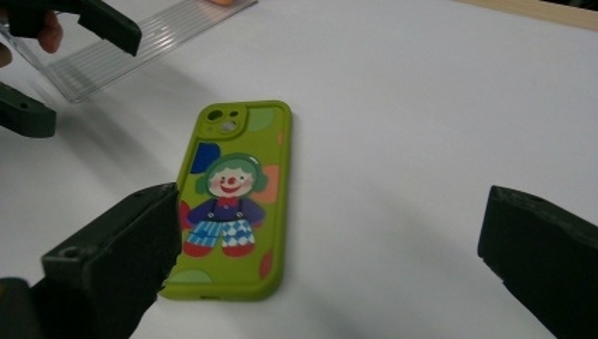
depth reading for the spot at (188, 180) (centimetres) ... 21
the spot at (476, 216) distance to camera (centimetres) ... 18
the spot at (65, 28) vs the spot at (554, 109) nearer camera ... spot at (554, 109)
line length the spot at (560, 27) to the spot at (470, 36) (centimetres) ... 8
distance from camera to the spot at (560, 27) (centimetres) ... 29
the spot at (470, 36) depth (centimetres) ... 30
the spot at (161, 204) distance to camera (centimetres) ... 8
distance between the spot at (65, 28) and the spot at (161, 204) (centimetres) ... 47
